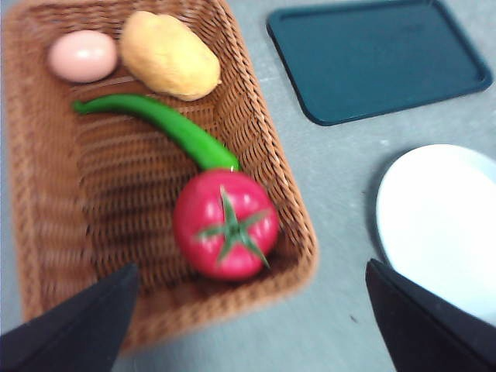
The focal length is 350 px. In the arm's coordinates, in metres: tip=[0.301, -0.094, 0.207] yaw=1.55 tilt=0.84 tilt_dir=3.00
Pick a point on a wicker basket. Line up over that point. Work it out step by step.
Wicker basket: at (35, 233)
Going straight down, the gripper lands at: (231, 317)
Offset right in the image ≈ -0.131 m
Offset up in the image ≈ 0.049 m
Image right, in the arm's axes = (cos(yaw), sin(yaw)) = (cos(1.55), sin(1.55)) = (0.021, 1.000)
Image up, in the arm's axes = (-sin(yaw), cos(yaw)) = (-1.000, 0.021)
Move = offset right × image right + offset up × image up = -0.131 × (0.021, 1.000) + 0.049 × (-1.000, 0.021) = (-0.052, -0.130) m
Goal = tip + move = (0.301, -0.094) + (-0.052, -0.130) = (0.249, -0.224) m
Length of the move = √((-0.052)² + (-0.130)²) = 0.140 m
Already lined up (within 0.02 m)? 0.140 ≥ 0.02, so no
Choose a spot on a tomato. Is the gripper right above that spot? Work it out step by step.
Tomato: at (226, 225)
Going straight down, the gripper lands at: (231, 317)
Offset right in the image ≈ -0.007 m
Offset up in the image ≈ 0.057 m
Image right, in the arm's axes = (cos(yaw), sin(yaw)) = (cos(1.55), sin(1.55)) = (0.021, 1.000)
Image up, in the arm's axes = (-sin(yaw), cos(yaw)) = (-1.000, 0.021)
Move = offset right × image right + offset up × image up = -0.007 × (0.021, 1.000) + 0.057 × (-1.000, 0.021) = (-0.057, -0.006) m
Goal = tip + move = (0.301, -0.094) + (-0.057, -0.006) = (0.244, -0.100) m
Length of the move = √((-0.057)² + (-0.006)²) = 0.057 m
Lined up (within 0.02 m)? 0.057 ≥ 0.02, so no
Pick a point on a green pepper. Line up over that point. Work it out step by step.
Green pepper: at (167, 128)
Going straight down, the gripper lands at: (231, 317)
Offset right in the image ≈ -0.059 m
Offset up in the image ≈ 0.157 m
Image right, in the arm's axes = (cos(yaw), sin(yaw)) = (cos(1.55), sin(1.55)) = (0.021, 1.000)
Image up, in the arm's axes = (-sin(yaw), cos(yaw)) = (-1.000, 0.021)
Move = offset right × image right + offset up × image up = -0.059 × (0.021, 1.000) + 0.157 × (-1.000, 0.021) = (-0.158, -0.056) m
Goal = tip + move = (0.301, -0.094) + (-0.158, -0.056) = (0.143, -0.150) m
Length of the move = √((-0.158)² + (-0.056)²) = 0.168 m
Already lined up (within 0.02 m)? 0.168 ≥ 0.02, so no
